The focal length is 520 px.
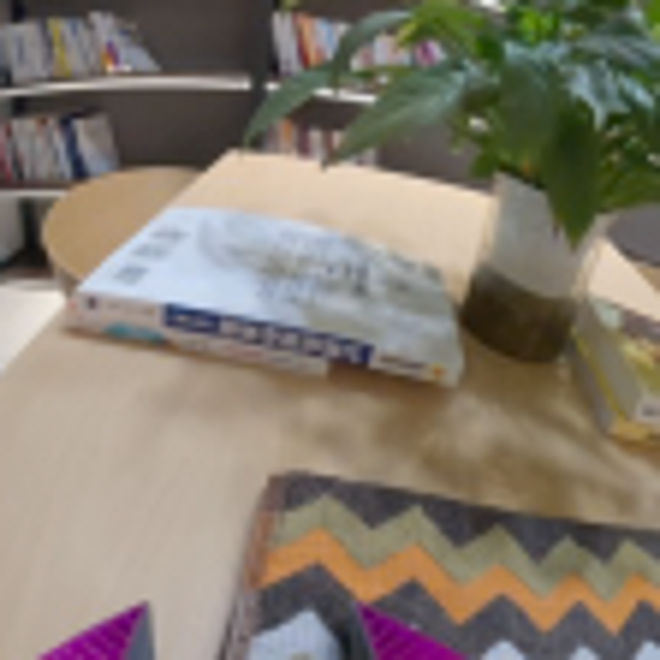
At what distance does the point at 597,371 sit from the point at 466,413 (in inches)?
5.31

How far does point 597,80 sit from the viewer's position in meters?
0.20

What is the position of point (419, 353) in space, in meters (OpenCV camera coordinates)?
(0.056, 0.013, 0.320)

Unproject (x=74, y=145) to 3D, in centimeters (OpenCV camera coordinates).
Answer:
(-90.9, -72.4, 168.9)

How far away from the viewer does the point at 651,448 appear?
0.33 m

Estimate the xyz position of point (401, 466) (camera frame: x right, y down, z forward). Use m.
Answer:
(0.040, 0.073, 0.276)

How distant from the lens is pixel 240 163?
79.8 cm

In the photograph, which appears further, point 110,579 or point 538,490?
point 538,490

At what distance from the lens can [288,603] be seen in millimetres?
178

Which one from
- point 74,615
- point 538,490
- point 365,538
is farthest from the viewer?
point 538,490

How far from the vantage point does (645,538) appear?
0.765 ft

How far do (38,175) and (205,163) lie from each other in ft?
2.16

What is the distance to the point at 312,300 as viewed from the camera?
35.1 centimetres

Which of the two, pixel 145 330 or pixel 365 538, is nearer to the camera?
pixel 365 538

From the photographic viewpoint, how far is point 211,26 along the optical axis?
1.62 metres

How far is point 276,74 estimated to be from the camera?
62.14 inches

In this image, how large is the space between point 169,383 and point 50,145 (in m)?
1.82

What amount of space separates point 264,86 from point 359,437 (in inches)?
55.43

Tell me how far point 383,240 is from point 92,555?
1.503ft

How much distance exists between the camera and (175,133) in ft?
5.96

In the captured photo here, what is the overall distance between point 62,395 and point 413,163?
1768 mm

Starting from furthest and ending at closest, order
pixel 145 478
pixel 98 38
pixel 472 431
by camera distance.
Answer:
pixel 98 38 > pixel 472 431 > pixel 145 478
